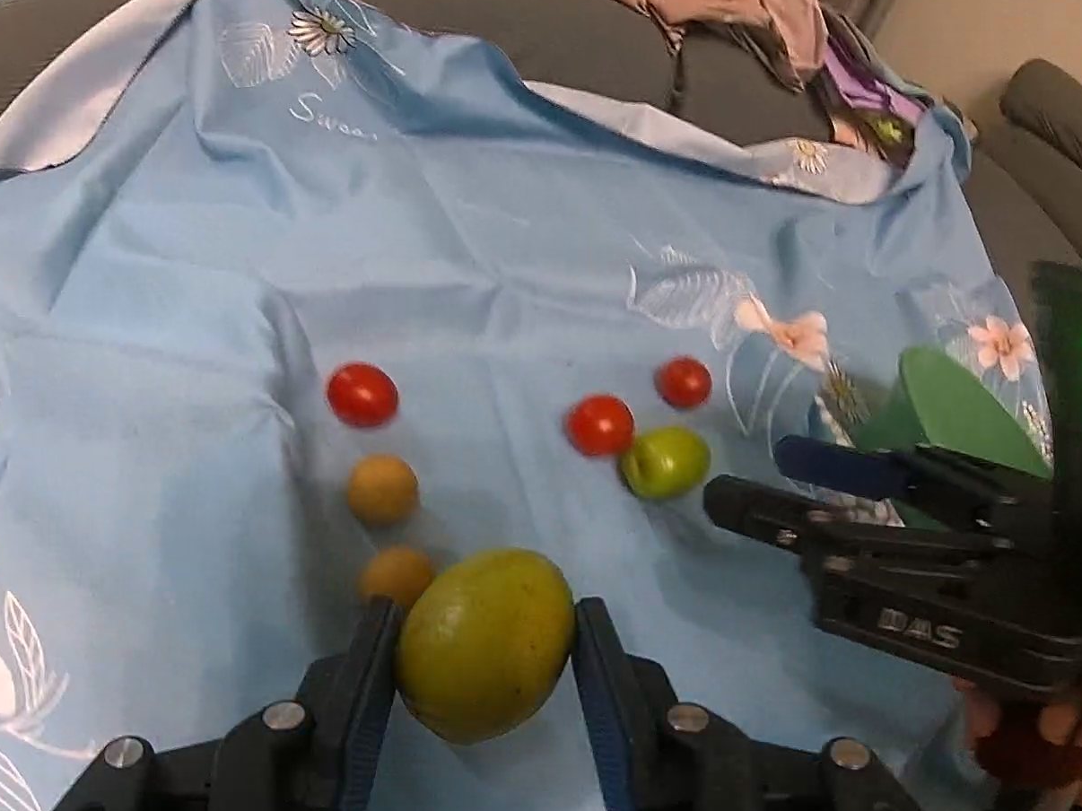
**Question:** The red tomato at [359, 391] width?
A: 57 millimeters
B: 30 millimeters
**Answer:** B

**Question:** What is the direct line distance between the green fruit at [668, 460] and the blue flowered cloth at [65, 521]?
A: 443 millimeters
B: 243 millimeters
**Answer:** B

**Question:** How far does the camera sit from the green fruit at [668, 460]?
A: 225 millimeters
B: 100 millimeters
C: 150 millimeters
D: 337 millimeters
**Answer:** A

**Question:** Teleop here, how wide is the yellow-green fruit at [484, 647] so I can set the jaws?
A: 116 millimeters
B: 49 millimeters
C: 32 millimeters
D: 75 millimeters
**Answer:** C

